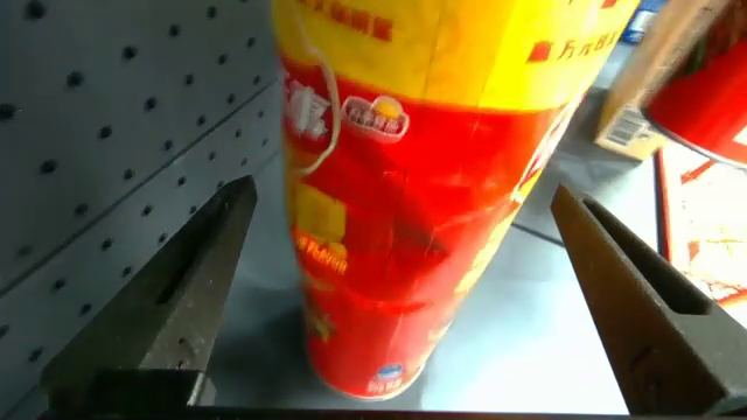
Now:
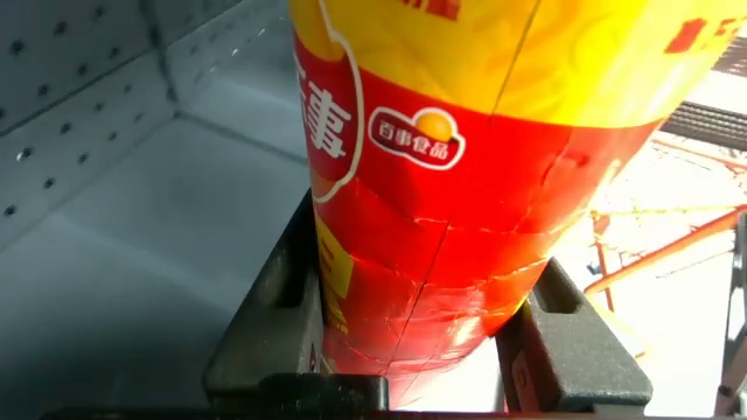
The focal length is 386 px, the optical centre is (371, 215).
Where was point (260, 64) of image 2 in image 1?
hidden
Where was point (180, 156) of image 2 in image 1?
hidden
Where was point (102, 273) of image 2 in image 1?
[251, 306]
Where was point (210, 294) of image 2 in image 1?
hidden
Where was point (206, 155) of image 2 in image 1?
hidden
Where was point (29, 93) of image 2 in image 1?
[197, 126]
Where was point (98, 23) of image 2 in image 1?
[254, 55]
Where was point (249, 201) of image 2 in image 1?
hidden
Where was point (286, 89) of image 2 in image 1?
hidden
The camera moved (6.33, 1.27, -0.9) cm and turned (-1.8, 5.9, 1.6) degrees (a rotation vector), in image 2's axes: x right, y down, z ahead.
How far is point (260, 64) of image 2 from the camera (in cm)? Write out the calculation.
In image 1: hidden, so can't triangulate
Depth ≈ 35.4 cm
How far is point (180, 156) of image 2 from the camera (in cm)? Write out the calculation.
In image 1: hidden, so can't triangulate
Depth ≈ 26.9 cm
